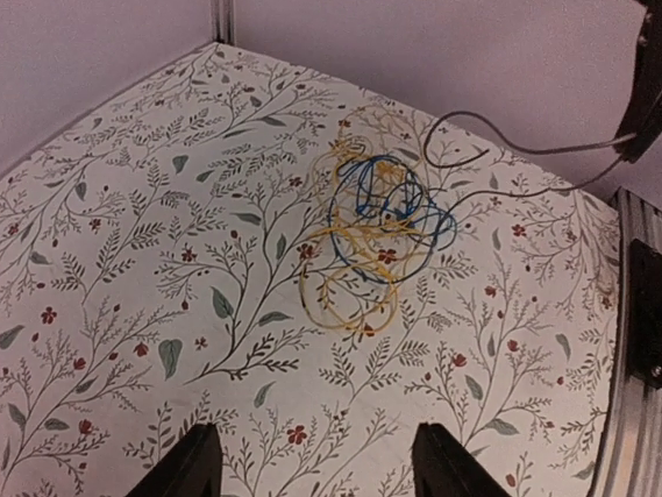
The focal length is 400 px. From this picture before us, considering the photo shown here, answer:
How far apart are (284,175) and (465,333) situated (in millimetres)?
243

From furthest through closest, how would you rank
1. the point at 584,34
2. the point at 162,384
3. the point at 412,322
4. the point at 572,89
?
the point at 572,89 → the point at 584,34 → the point at 412,322 → the point at 162,384

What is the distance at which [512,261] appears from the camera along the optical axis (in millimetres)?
377

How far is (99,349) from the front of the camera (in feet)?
0.905

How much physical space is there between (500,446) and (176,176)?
0.402 meters

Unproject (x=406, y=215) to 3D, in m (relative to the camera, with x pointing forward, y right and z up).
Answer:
(0.398, 0.077, 0.033)

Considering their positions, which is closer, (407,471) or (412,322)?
(407,471)

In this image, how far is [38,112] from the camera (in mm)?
413

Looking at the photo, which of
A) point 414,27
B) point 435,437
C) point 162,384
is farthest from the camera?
point 414,27

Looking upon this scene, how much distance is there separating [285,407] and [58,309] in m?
0.217

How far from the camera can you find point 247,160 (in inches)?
16.74

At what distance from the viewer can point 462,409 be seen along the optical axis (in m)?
0.281

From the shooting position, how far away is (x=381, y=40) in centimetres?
54.0

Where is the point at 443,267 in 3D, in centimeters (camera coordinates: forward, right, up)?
(36.3, 10.6, -1.8)

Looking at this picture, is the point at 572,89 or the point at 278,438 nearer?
the point at 278,438

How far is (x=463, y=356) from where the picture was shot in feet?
1.013

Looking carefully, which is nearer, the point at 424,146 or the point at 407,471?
the point at 407,471

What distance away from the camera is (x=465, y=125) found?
562mm

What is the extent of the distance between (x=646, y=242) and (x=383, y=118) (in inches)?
15.83

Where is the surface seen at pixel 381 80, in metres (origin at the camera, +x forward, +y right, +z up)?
(0.590, 0.081, 0.266)

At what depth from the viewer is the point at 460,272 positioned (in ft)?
1.187

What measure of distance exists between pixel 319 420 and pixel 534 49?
1.657ft

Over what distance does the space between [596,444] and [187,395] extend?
34.2cm
